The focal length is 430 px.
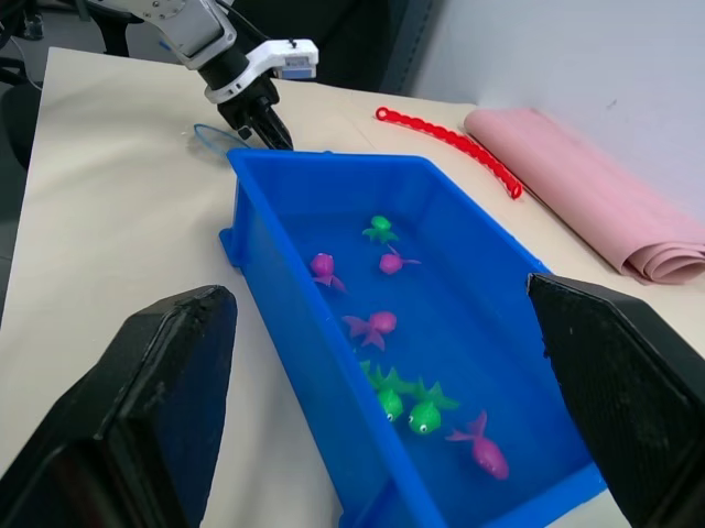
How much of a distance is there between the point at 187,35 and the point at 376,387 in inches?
13.33

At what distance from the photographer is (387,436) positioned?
0.580 feet

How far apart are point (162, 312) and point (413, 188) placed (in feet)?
1.16

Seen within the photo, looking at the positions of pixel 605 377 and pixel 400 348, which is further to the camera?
pixel 400 348

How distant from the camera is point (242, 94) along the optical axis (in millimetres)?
420

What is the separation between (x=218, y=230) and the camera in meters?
0.37

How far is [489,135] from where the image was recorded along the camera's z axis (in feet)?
2.40

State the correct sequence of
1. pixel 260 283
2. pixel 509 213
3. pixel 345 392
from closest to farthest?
1. pixel 345 392
2. pixel 260 283
3. pixel 509 213

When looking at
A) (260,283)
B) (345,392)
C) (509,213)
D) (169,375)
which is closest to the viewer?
(169,375)

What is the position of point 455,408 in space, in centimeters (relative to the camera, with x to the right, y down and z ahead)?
(6.6, 9.5, 27.1)

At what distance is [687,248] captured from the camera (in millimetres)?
537

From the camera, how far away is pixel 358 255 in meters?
0.37

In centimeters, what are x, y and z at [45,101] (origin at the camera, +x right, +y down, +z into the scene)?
(-32.4, -16.7, 45.3)

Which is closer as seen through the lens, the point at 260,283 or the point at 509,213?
the point at 260,283

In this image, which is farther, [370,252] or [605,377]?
[370,252]

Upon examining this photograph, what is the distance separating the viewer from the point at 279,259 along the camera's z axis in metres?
0.26

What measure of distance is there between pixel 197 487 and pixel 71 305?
0.26m

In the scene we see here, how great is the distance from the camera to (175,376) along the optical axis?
0.06 metres

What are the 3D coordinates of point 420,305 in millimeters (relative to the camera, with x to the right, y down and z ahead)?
(55, 37, 344)

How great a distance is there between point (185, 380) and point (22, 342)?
0.816ft

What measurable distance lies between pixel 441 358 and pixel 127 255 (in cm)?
24.3

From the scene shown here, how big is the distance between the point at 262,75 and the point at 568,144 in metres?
0.55

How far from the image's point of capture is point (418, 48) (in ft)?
3.56
